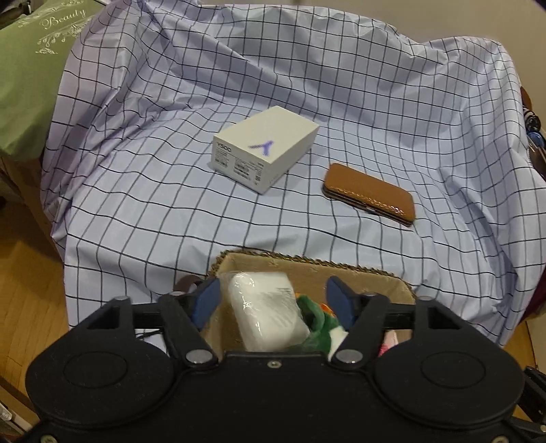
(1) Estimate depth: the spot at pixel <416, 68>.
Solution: Approximately 435 mm.
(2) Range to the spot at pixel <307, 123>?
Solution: It's 413 mm away.
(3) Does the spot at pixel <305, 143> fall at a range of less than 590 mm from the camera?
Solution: Yes
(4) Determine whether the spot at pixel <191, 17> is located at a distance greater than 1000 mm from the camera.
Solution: No
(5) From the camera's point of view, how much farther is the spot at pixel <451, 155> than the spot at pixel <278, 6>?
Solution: Depth difference is 82 mm.
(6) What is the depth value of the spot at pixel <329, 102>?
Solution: Somewhere near 522 mm.
